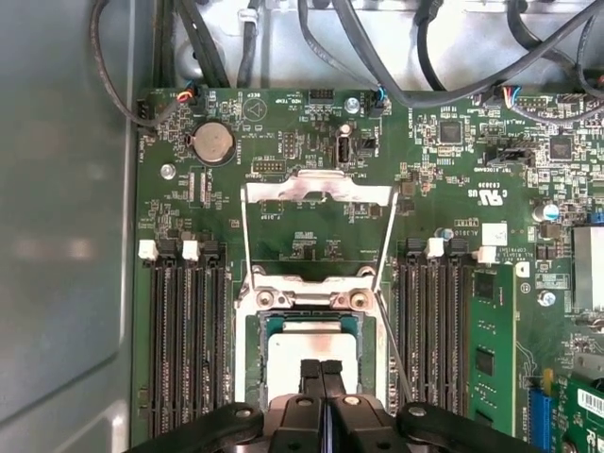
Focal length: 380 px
[request] Checking: how far is the motherboard @ <303, 141> from point <262, 276>, in inches?
[reply] 2.8
[request] How far away from the viewer does the motherboard @ <303, 141> sit, in inches?
[reply] 7.6
[request] distance camera point <112, 425>
Give it in inches.
[reply] 7.0
